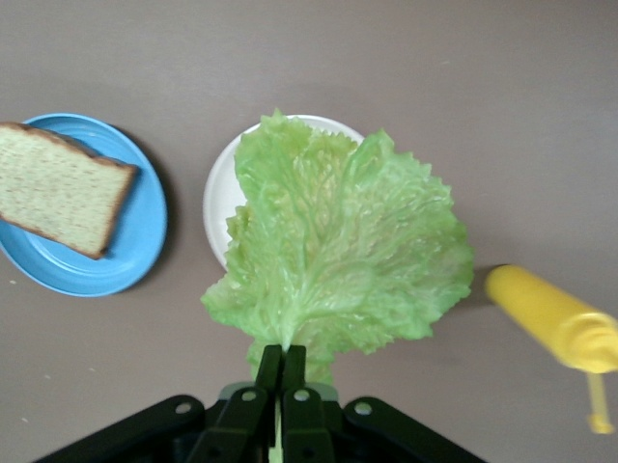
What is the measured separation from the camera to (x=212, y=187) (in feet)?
1.272

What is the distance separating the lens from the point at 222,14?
37.4cm

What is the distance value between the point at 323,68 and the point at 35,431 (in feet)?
1.928

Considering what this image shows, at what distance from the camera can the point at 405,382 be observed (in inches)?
17.81

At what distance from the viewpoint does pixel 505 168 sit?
1.288ft

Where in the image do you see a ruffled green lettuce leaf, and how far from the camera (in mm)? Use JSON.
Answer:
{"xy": [338, 241], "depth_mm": 142}

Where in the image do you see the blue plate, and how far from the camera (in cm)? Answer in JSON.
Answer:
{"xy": [69, 278], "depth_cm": 42.2}

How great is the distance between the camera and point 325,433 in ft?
0.311

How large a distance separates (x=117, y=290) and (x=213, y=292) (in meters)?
0.311

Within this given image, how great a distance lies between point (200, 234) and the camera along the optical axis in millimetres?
422

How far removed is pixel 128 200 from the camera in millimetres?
409

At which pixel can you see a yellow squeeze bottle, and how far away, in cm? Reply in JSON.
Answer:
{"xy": [549, 321], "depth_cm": 29.6}

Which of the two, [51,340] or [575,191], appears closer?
[575,191]

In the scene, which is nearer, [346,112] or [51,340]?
[346,112]

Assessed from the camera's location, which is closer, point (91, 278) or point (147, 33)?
point (147, 33)

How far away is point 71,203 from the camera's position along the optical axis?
1.275ft

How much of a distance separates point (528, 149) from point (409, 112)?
13.0 cm

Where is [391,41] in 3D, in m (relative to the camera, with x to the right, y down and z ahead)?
(0.080, -0.192, 0.372)

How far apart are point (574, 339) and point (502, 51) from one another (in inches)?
10.88

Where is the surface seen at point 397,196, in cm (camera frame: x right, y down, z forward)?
(3.3, -1.4, 14.2)

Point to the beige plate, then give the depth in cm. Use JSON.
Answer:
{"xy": [219, 198], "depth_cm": 39.6}
